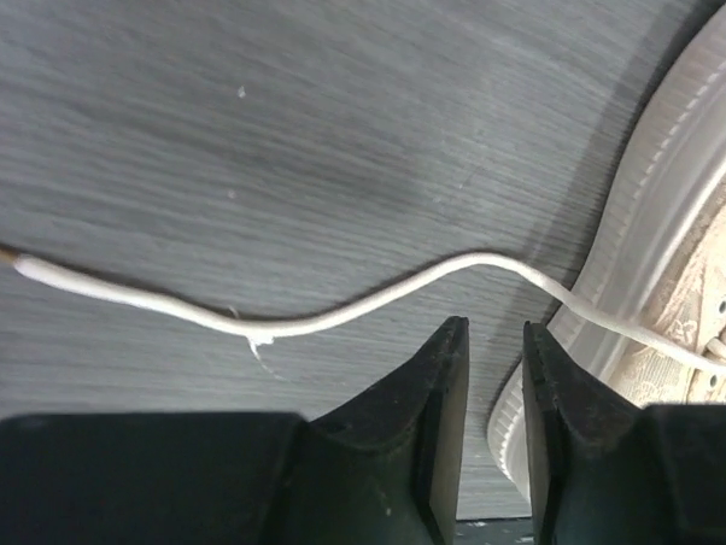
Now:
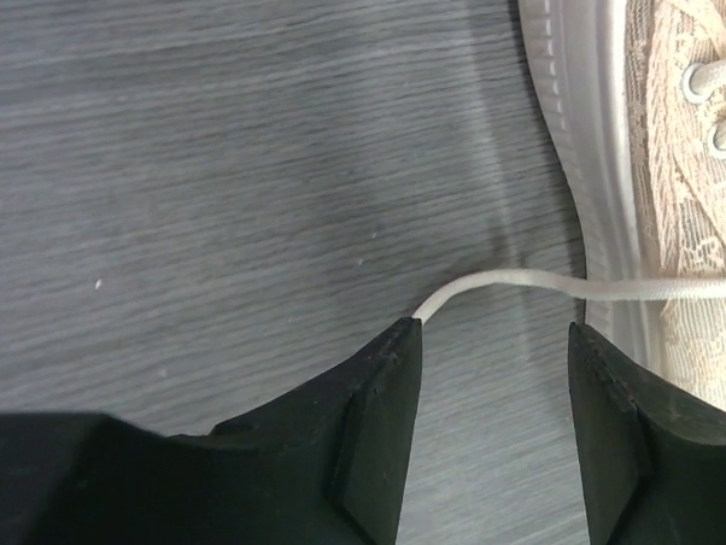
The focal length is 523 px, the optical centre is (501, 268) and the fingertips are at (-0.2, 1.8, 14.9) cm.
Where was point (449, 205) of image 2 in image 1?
[520, 198]
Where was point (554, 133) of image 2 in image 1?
[616, 193]
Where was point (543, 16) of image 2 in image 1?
[673, 121]
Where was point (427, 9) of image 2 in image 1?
[599, 60]
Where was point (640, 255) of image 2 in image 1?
[642, 308]
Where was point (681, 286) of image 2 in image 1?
[661, 342]
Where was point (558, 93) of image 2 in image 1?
[649, 174]
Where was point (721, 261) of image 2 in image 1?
[691, 339]
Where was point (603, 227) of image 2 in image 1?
[617, 276]
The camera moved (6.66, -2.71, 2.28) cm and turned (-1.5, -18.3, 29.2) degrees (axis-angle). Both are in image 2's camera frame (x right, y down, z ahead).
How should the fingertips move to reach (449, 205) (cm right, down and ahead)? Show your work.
Same point in image 1: (520, 198)
Lens distortion: small
Corrected for the turn = (520, 198) rotated by (1.5, 18.3, -29.2) degrees = (644, 137)
Shift in x = 644 - 449 = 195 px
Pixels from centre = 644 - 501 = 143 px
Depth = (focal length * move right - pixels from centre * move ahead) / shift = (523 * 6.66 - 143 * 2.28) / 195 = (3483.18 - 326.04) / 195 = 3157.14 / 195 = 16.2 cm
Right of the camera = (x - centre x) * depth / focal length = (449 - 501) * 16.2 / 523 = -1.6 cm
Down from the camera = (y - centre y) * depth / focal length = (205 - 268) * 16.2 / 523 = -2.0 cm
From the fingertips = (right, down, depth) - fingertips = (-1.6, -2.0, 16.2) - (-0.2, 1.8, 14.9) = (-1.4, -3.8, 1.3) cm
Would closing now pinch that exact spot? no
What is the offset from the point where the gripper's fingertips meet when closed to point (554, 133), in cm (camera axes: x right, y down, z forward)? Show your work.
Same point in image 1: (616, 193)
Lens distortion: small
Corrected for the turn = (616, 193) rotated by (1.5, 18.3, -29.2) degrees = (739, 72)
Shift in x = 739 - 554 = 185 px
Pixels from centre = 739 - 501 = 238 px
Depth = (focal length * move right - pixels from centre * move ahead) / shift = (523 * 6.66 - 238 * 2.28) / 185 = (3483.18 - 542.64) / 185 = 2940.54 / 185 = 15.9 cm
Right of the camera = (x - centre x) * depth / focal length = (554 - 501) * 15.9 / 523 = 1.6 cm
Down from the camera = (y - centre y) * depth / focal length = (133 - 268) * 15.9 / 523 = -4.1 cm
From the fingertips = (right, down, depth) - fingertips = (1.6, -4.1, 15.9) - (-0.2, 1.8, 14.9) = (1.8, -5.9, 1.0) cm
Would closing now pinch that exact spot? no
